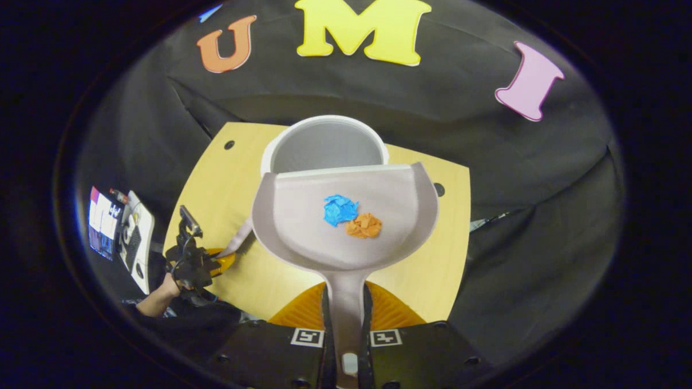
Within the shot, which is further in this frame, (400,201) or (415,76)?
(415,76)

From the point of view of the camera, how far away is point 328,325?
73 millimetres

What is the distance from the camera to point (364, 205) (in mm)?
192

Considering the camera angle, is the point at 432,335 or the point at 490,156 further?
the point at 490,156

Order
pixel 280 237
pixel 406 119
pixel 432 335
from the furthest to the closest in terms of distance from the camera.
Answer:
pixel 406 119, pixel 280 237, pixel 432 335

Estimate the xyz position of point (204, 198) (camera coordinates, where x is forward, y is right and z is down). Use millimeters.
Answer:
(482, -457, -1)

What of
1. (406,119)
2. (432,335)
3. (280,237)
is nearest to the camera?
(432,335)

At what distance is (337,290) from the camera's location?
0.114 m

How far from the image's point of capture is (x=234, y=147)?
21.30 inches

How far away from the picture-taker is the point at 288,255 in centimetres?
15.5

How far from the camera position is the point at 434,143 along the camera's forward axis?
48.4 centimetres

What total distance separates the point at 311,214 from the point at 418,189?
117 millimetres

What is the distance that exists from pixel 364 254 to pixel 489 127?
0.469 metres

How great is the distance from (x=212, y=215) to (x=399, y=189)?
1.752ft

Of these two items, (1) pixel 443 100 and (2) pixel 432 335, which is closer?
(2) pixel 432 335

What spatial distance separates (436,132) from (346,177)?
380 mm

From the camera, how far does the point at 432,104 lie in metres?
0.370

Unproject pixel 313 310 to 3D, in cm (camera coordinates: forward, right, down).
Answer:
(9.0, -1.9, 7.6)

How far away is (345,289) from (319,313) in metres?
0.033

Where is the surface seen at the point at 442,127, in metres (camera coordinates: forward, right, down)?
(0.421, 0.250, -0.206)

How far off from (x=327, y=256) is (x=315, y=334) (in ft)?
0.346

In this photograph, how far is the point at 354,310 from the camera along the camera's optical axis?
10.1cm

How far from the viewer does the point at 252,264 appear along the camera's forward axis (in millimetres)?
408
